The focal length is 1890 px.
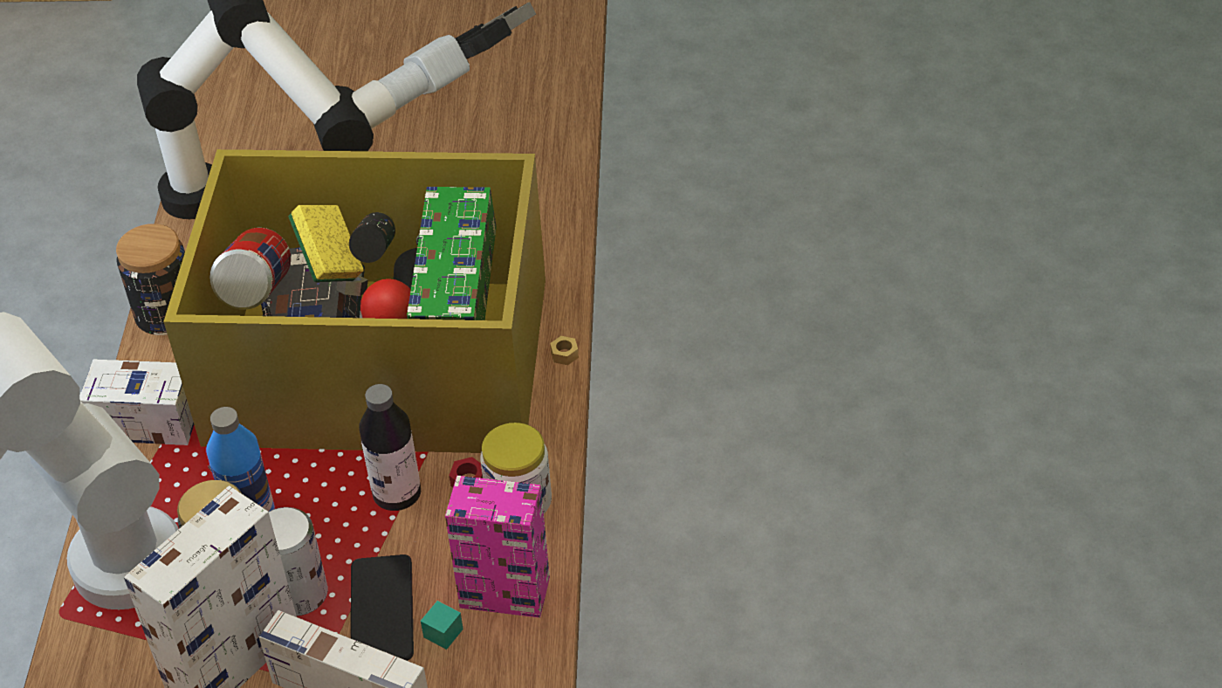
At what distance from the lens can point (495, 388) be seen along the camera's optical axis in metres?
2.207

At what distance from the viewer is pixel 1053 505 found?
300.3cm

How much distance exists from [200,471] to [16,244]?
1.402 meters

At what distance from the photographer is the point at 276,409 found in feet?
7.409

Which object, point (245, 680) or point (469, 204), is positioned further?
point (469, 204)

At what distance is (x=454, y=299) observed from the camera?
2179mm

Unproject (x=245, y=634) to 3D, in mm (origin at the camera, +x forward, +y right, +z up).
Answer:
(2036, -394, -313)

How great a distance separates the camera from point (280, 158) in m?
2.351

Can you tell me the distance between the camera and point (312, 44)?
112.71 inches

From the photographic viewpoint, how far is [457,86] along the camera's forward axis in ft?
9.130

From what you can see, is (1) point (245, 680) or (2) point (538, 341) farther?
(2) point (538, 341)

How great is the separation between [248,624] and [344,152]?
24.81 inches

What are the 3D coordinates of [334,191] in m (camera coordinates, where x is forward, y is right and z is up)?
(2.387, -0.349, 0.193)

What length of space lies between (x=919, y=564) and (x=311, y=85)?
1209mm

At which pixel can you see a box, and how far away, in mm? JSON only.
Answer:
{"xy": [211, 595], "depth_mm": 1951}

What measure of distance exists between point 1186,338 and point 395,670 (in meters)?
1.788

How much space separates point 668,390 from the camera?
125.97 inches

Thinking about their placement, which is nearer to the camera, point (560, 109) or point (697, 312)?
point (560, 109)
